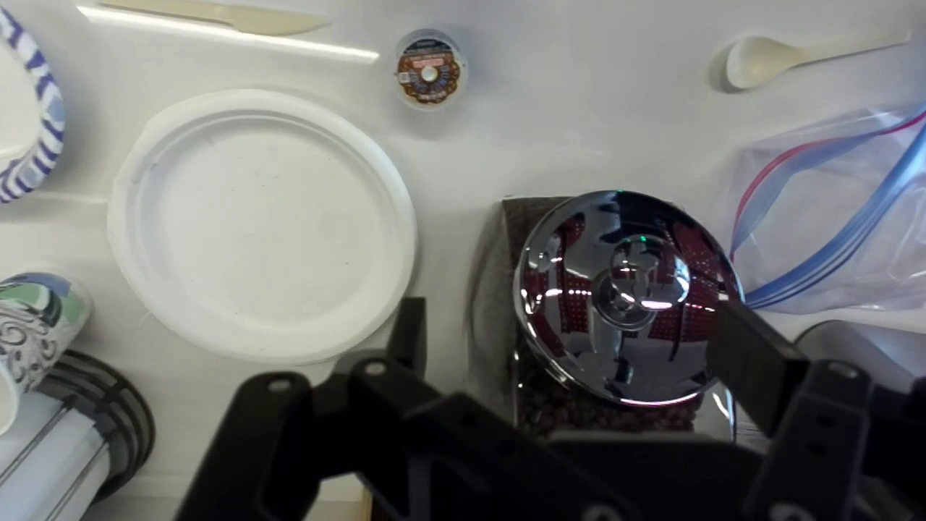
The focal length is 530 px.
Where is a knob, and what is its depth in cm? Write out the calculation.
Position in the image: (651, 277)
Opposite edges: (610, 272), (689, 272)
Size in pixels = 689 - 610 = 79 px
True size ≈ 4.4 cm
Depth = focal length · true size / size in pixels = 530 · 4.4 / 79 = 29.5 cm
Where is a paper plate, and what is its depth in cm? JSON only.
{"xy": [262, 212], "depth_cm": 41.2}
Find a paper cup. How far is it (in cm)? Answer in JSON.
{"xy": [46, 306], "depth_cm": 38.3}
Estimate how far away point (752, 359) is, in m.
0.136
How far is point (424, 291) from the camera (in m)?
0.457
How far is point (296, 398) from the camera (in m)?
0.103
